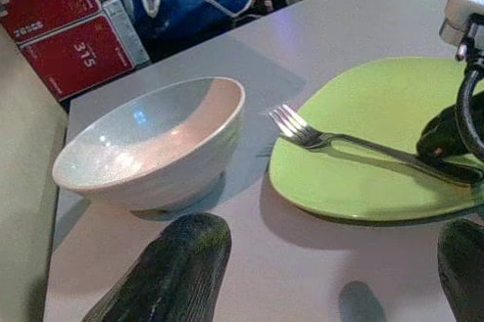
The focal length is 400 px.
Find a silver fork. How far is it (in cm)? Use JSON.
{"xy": [295, 128], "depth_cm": 34.7}
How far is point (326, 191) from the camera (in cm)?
28.3
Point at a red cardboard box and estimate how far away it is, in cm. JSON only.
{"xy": [82, 55], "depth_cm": 69.4}
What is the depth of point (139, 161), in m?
0.36
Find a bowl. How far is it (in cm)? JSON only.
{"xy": [154, 155], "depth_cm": 36.4}
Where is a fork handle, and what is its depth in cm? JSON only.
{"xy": [463, 175], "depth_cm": 25.5}
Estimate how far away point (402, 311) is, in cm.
20.6
